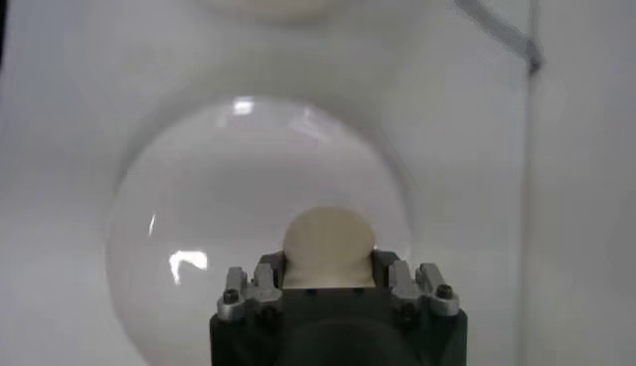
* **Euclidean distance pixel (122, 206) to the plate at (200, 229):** 3.1 inches
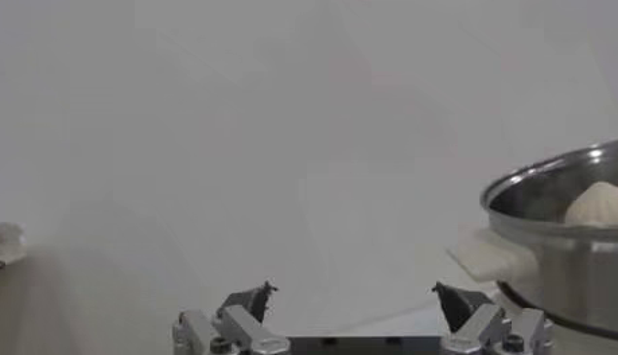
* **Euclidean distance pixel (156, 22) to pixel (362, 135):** 12.9 inches
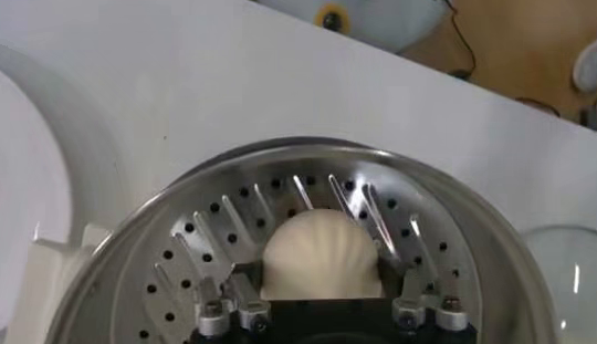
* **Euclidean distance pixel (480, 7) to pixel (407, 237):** 48.3 inches
